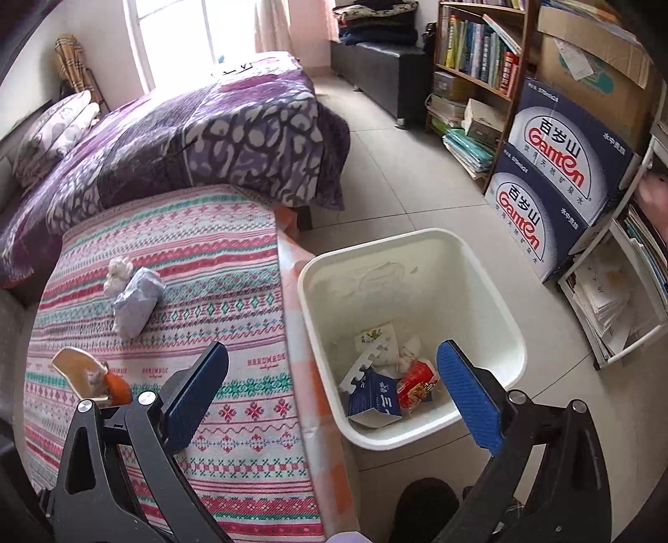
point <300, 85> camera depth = 0.510 m
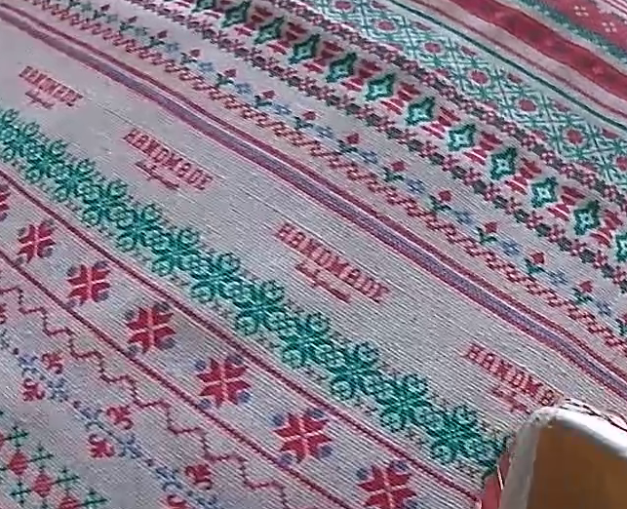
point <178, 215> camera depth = 0.193 m
